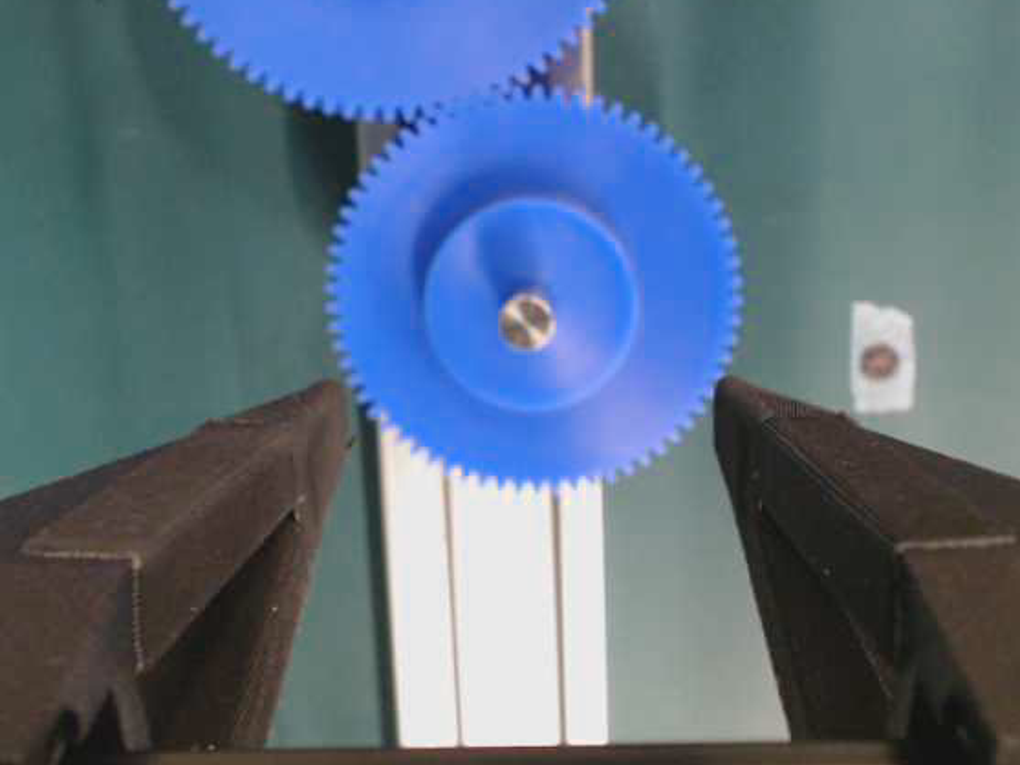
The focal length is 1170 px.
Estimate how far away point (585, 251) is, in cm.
26.3
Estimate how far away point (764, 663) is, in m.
0.363
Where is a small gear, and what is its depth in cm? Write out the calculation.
Location: (535, 268)
Edges: (328, 290), (740, 290)
Apparent size = 740 − 328 = 412 px
Actual size ≈ 9.7 cm
Distance from the camera = focal length × actual size / apparent size = 1170 × 9.7 / 412 = 27.5 cm
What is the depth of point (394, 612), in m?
0.334
